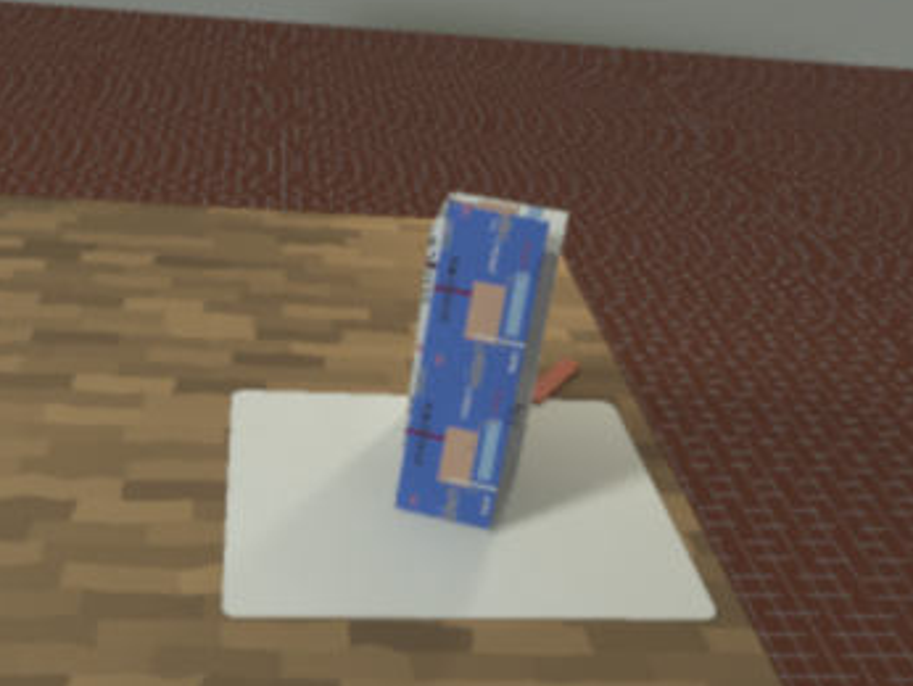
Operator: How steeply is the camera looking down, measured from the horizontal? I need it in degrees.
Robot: 30 degrees.
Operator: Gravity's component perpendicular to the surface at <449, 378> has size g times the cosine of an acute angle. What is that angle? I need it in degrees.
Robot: 71 degrees.
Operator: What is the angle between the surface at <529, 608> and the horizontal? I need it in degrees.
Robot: 3 degrees.
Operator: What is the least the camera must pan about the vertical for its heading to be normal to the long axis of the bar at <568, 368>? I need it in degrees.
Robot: 59 degrees.
